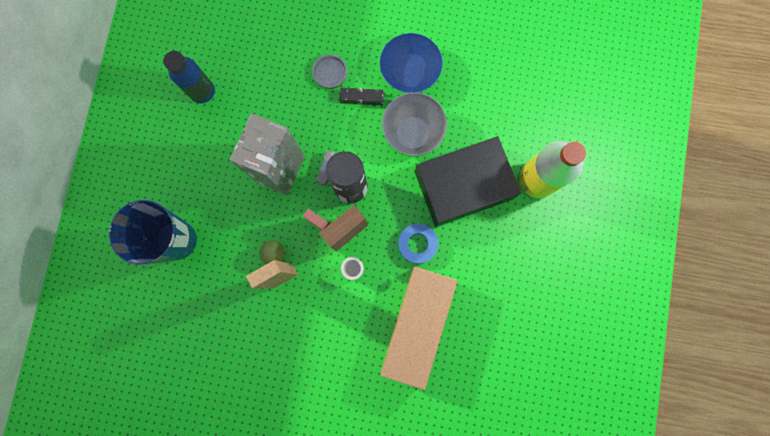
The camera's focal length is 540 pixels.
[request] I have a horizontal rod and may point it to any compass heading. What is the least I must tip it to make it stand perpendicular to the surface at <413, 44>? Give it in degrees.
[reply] 38°
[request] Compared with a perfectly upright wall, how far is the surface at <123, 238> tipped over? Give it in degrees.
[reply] 6°
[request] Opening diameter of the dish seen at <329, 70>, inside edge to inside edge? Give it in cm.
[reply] 5.1 centimeters
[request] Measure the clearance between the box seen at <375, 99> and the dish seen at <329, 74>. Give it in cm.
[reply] 0.7 centimeters
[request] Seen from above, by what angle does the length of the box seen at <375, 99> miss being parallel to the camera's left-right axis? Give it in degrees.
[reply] 3°
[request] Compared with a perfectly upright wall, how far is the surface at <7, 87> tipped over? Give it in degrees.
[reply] 0°
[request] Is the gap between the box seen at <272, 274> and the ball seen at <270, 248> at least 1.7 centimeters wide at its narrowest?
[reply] Nope
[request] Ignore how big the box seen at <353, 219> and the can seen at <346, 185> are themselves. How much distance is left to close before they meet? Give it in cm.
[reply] 1.6 centimeters
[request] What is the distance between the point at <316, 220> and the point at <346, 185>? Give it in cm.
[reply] 8.4 centimeters
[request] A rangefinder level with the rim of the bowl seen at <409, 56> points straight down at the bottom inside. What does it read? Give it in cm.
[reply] 2.9 centimeters
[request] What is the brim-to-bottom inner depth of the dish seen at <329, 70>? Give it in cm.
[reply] 0.9 centimeters
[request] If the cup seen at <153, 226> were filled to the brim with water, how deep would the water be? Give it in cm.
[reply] 12.2 centimeters
